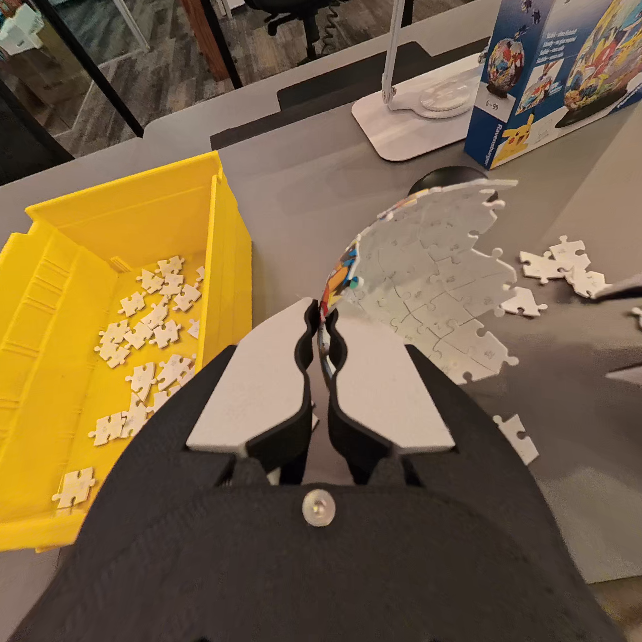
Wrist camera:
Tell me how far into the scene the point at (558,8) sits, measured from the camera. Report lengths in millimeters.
About 195 mm.
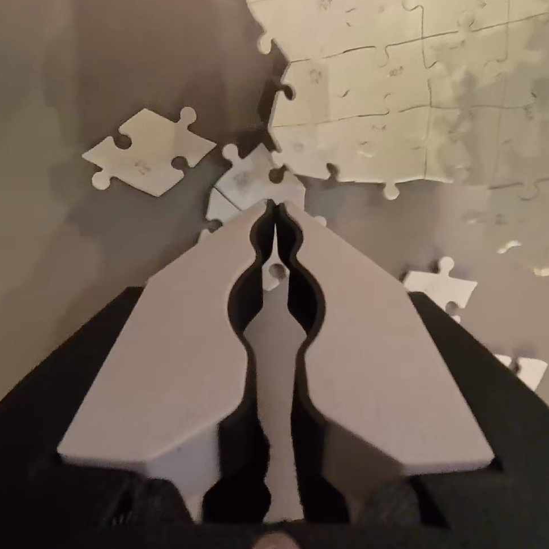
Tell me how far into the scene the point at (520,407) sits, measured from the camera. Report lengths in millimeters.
About 73 mm.
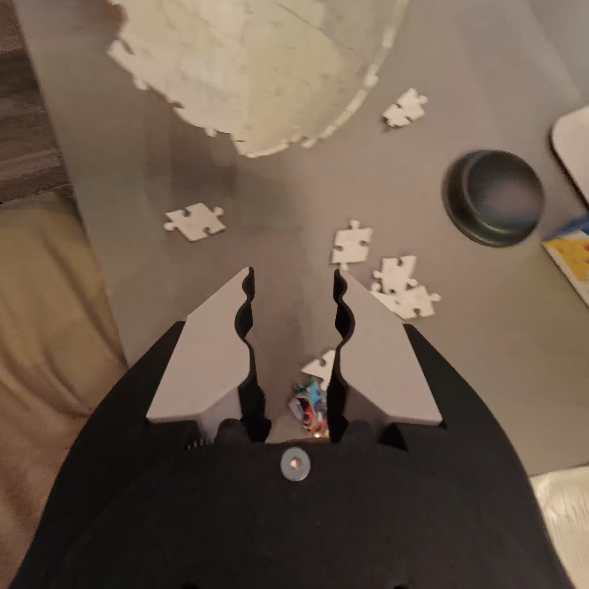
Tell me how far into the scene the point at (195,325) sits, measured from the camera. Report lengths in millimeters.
About 90 mm.
